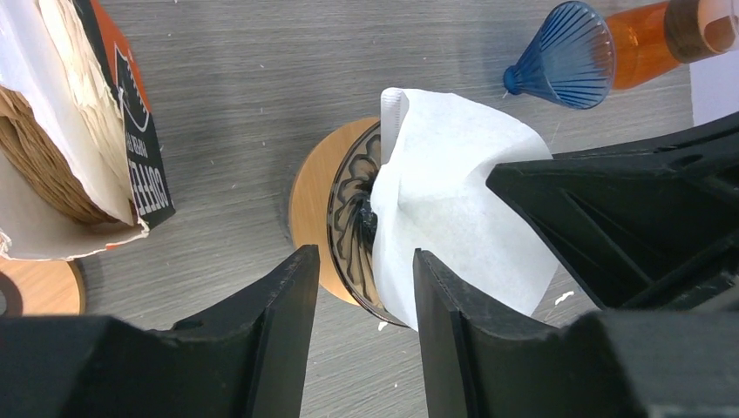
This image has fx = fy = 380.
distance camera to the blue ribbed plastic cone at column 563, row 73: 374 mm
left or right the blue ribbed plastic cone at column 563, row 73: right
